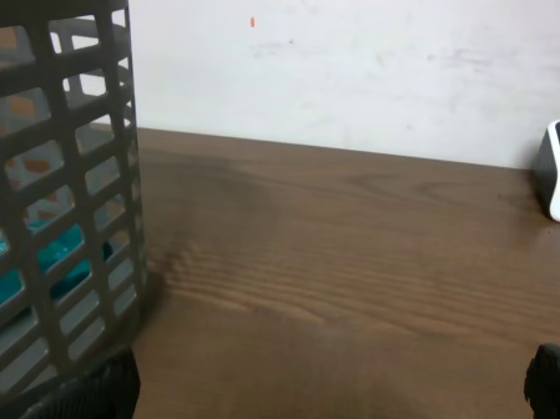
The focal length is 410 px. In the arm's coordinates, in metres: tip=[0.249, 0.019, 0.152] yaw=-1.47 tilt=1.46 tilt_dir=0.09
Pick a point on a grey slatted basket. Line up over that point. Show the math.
Grey slatted basket: at (34, 145)
Where the gripper would land: below the picture
Error right in the picture ~ -0.121 m
Error up in the picture ~ 0.093 m
Picture right, in the arm's axes = (cos(yaw), sin(yaw)) = (cos(-1.47), sin(-1.47)) = (0.101, -0.995)
Picture up, in the arm's axes = (-sin(yaw), cos(yaw)) = (0.995, 0.101)
Move = error right * picture right + error up * picture up = -0.121 * (0.101, -0.995) + 0.093 * (0.995, 0.101) = (0.080, 0.130) m
Target = tip + move = (0.249, 0.019) + (0.080, 0.130) = (0.329, 0.149) m
Length of the move = sqrt(0.080**2 + 0.130**2) = 0.153 m
Already lined up (within 0.02 m)? 0.153 >= 0.02, so no
